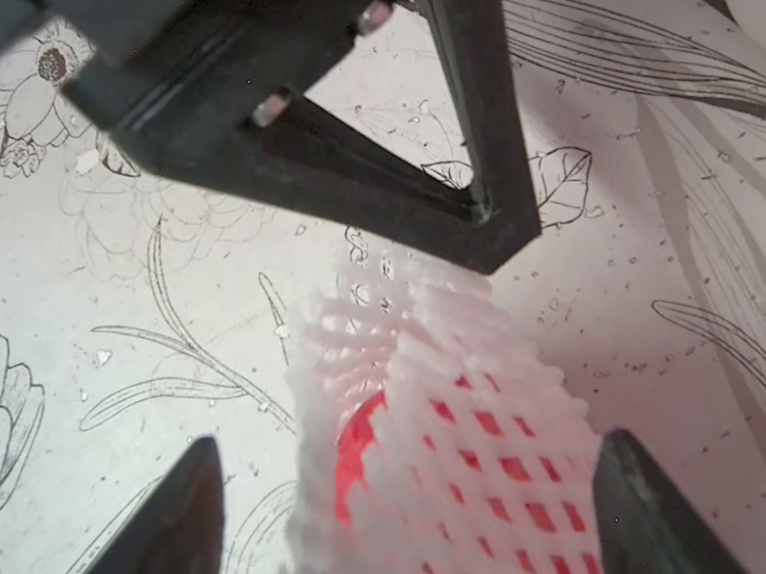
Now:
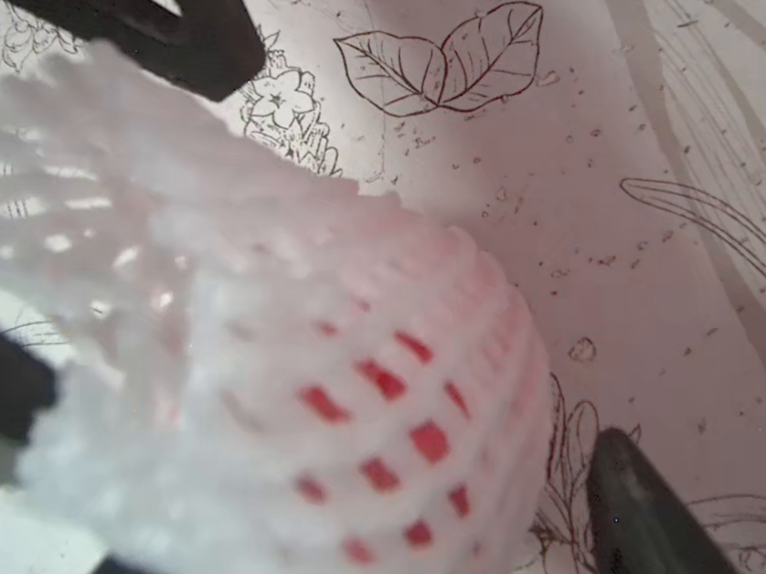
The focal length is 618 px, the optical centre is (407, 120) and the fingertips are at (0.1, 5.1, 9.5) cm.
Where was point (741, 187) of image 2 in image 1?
[751, 316]
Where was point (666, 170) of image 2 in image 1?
[690, 296]
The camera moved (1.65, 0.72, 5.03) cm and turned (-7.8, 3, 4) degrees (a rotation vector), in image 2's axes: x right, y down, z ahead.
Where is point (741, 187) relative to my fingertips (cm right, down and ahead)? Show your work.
Match in image 1: (751, 316)
Lens distortion: small
With the camera's turn undone = (751, 316) rotated by (7.8, -3, -4) degrees = (710, 201)
Parallax in x = 710 - 741 = -31 px
Pixels from centre = 710 - 407 = 303 px
Depth = (focal length * move right - pixels from centre * move ahead) / parallax = (618 * 1.65 - 303 * 5.03) / (-31) = (1019.7 - 1524.09) / (-31) = -504.39 / (-31) = 16.3 cm
Right of the camera = (x - centre x) * depth / focal length = (741 - 407) * 16.3 / 618 = 8.8 cm
Down from the camera = (y - centre y) * depth / focal length = (187 - 120) * 16.3 / 618 = 1.8 cm
Offset = (right, down, depth) - fingertips = (8.8, 1.8, 16.3) - (0.1, 5.1, 9.5) = (8.7, -3.3, 6.8) cm
Would closing now pinch that exact spot? no
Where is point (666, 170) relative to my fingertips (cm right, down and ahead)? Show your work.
Match in image 1: (690, 296)
Lens distortion: small, but non-square pixels can throw off triangulation
Depth by eye ~ 16.8 cm
Right of the camera = (x - centre x) * depth / focal length = (666 - 407) * 16.8 / 618 = 7.0 cm
Down from the camera = (y - centre y) * depth / focal length = (170 - 120) * 16.8 / 618 = 1.4 cm
Offset = (right, down, depth) - fingertips = (7.0, 1.4, 16.8) - (0.1, 5.1, 9.5) = (6.9, -3.7, 7.3) cm
Would closing now pinch that exact spot? no
